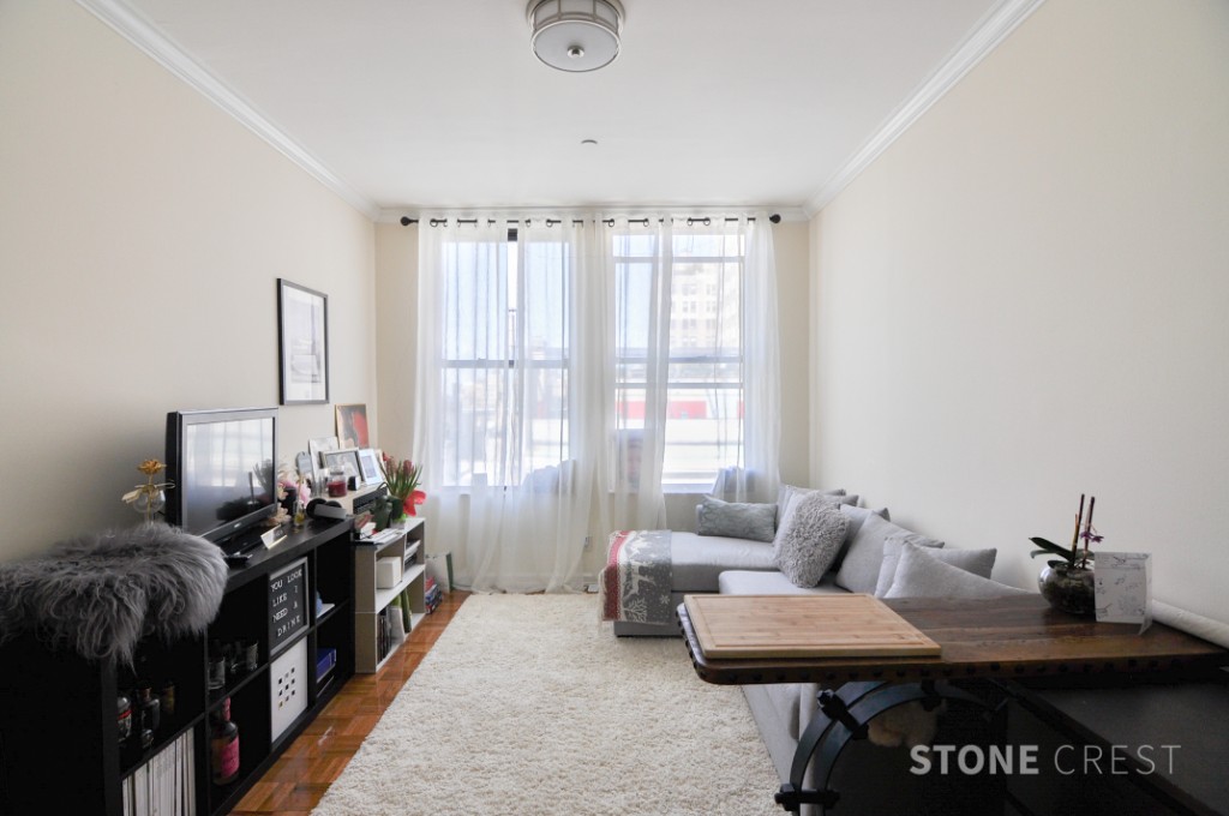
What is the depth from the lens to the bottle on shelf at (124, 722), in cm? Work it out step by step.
Opposite edges: (123, 694), (123, 742)
Actual span across the line of sight ~ 13.8 cm
Apparent span = 742 - 694 = 48 px
Focal length ~ 570 px
Distance = focal length * actual span / apparent span = 570 * 13.8 / 48 = 163.9 cm
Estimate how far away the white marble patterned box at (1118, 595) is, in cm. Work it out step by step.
Opposite edges: (1121, 552), (1121, 624)
Actual span across the line of sight ~ 17.3 cm
Apparent span = 624 - 552 = 72 px
Distance = focal length * actual span / apparent span = 570 * 17.3 / 72 = 137.0 cm
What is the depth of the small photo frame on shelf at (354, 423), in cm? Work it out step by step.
Opposite edges: (352, 404), (352, 447)
Actual span across the line of sight ~ 29.2 cm
Apparent span = 447 - 404 = 43 px
Distance = focal length * actual span / apparent span = 570 * 29.2 / 43 = 387.1 cm
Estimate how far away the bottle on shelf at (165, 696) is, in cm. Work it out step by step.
Opposite edges: (167, 679), (166, 716)
Actual span across the line of sight ~ 11.5 cm
Apparent span = sqrt((167 - 166)**2 + (716 - 679)**2) = 37 px
Distance = focal length * actual span / apparent span = 570 * 11.5 / 37 = 177.2 cm
